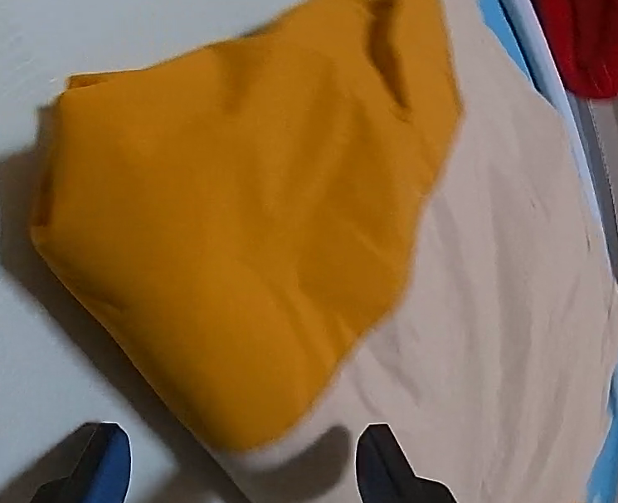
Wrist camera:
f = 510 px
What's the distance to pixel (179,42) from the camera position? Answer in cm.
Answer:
Looking through the camera, pixel (179,42) is about 17.5 centimetres away.
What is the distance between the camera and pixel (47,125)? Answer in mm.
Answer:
Pixel (47,125) is at a depth of 133 millimetres.
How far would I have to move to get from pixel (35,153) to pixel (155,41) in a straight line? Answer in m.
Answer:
As the crow flies, pixel (35,153) to pixel (155,41) is 0.065 metres.
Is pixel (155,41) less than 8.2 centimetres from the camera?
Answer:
No
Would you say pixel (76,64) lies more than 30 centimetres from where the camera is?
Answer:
No
